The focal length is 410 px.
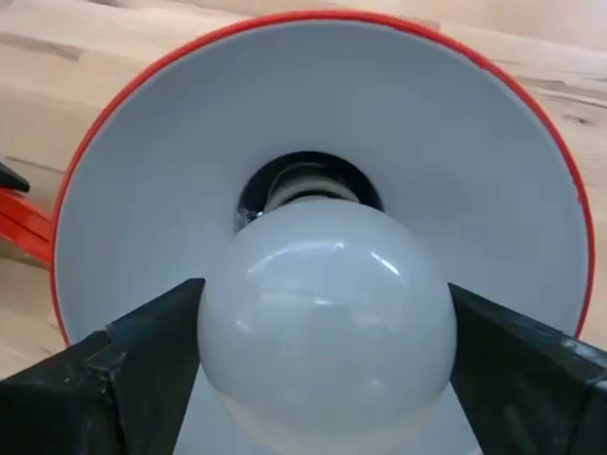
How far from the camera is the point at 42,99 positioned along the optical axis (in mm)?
253

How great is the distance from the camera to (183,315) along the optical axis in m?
0.085

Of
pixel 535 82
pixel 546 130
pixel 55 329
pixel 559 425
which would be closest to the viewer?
pixel 559 425

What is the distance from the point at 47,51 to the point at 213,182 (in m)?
0.243

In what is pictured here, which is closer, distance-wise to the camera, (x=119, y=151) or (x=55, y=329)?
(x=119, y=151)

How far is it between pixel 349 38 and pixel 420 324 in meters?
0.063

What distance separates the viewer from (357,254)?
0.083 metres

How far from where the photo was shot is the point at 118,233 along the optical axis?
0.107m

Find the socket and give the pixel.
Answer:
[309,190]

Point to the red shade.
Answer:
[505, 166]

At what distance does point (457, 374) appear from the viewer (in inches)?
3.67

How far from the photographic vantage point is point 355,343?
0.260 ft

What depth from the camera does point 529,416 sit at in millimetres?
71

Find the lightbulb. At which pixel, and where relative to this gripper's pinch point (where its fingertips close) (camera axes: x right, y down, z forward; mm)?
(328, 321), offset (-1, -1, -30)

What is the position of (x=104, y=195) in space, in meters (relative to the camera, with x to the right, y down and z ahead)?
(-0.051, -0.008, 0.103)

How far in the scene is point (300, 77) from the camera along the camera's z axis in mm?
98

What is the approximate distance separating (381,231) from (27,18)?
1.074ft

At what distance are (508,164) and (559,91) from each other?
20.0 cm

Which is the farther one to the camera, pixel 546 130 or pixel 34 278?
pixel 34 278

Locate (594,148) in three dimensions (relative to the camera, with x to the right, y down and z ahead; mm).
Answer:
(167, -45, 240)
